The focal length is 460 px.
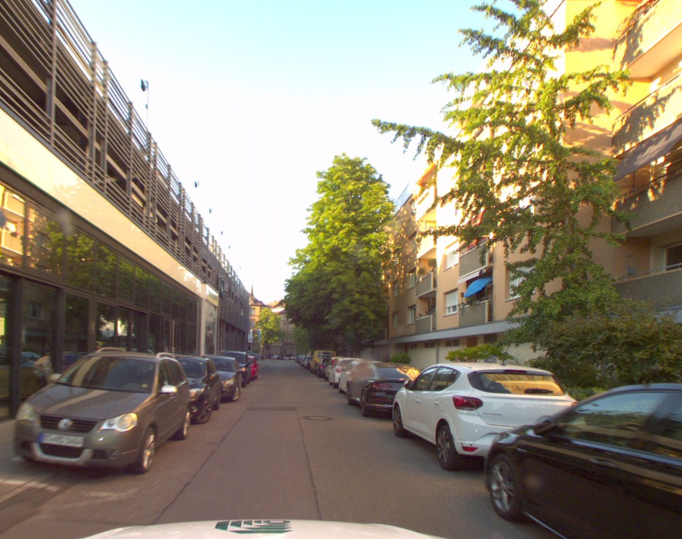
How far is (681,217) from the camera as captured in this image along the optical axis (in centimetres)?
1639

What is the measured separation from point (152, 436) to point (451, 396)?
4153 mm

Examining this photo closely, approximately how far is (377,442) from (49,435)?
5.59 metres

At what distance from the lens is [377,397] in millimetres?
11191

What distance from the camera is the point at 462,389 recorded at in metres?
6.67

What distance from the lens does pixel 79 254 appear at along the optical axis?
35223 millimetres

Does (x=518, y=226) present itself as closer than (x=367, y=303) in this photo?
Yes

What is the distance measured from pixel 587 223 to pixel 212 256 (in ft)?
74.1

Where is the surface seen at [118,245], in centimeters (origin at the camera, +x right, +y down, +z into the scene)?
(-705, -83, 1375)

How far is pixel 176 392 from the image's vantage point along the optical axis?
610 cm

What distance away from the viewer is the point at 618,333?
10.8 meters

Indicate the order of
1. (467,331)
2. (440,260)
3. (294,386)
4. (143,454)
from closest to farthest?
1. (143,454)
2. (294,386)
3. (467,331)
4. (440,260)

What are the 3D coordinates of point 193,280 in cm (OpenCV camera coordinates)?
(-829, 49, 2480)

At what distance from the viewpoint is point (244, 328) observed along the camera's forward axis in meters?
56.0

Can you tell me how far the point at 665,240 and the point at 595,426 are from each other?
55.4 ft

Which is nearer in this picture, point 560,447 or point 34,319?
point 560,447

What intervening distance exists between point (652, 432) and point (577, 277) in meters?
16.0

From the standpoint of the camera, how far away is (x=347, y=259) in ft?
115

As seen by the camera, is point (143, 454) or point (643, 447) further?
point (143, 454)

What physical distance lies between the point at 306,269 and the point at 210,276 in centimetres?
1032

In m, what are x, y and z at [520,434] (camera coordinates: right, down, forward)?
(1.63, 1.53, 4.54)

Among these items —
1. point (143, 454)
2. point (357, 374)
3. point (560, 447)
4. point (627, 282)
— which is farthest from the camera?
point (627, 282)

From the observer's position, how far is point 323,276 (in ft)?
114
